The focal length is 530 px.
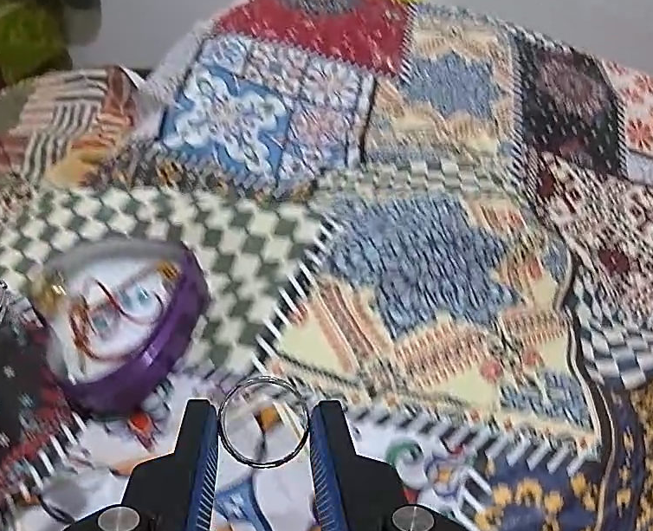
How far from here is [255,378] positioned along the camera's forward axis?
25.0 cm

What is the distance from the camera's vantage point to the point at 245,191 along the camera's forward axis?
507mm

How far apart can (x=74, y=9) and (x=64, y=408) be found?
164.3 cm

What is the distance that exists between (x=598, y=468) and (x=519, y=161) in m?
0.384

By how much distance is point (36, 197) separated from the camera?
14.26 inches

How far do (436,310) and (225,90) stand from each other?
368mm

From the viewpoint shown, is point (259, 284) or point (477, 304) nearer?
point (259, 284)

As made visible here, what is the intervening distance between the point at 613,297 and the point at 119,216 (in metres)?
0.405

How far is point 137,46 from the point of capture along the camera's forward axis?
1.529 meters

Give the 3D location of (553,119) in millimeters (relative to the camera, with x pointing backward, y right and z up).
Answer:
(-570, 268, 169)

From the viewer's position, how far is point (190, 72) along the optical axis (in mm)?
562

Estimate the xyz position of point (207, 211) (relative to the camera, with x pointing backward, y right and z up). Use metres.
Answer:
(-0.332, -0.075, 0.034)

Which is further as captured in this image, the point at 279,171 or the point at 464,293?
the point at 279,171

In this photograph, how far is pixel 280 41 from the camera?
0.601m

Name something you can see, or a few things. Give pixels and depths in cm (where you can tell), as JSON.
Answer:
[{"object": "patchwork bedspread", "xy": [444, 251], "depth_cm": 31.9}, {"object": "plain silver ring", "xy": [263, 423]}, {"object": "purple heart-shaped jewelry box", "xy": [132, 322], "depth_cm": 26.8}]

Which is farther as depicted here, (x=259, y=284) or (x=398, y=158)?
(x=398, y=158)

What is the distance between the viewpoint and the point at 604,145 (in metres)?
0.564

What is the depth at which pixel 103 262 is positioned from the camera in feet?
0.975
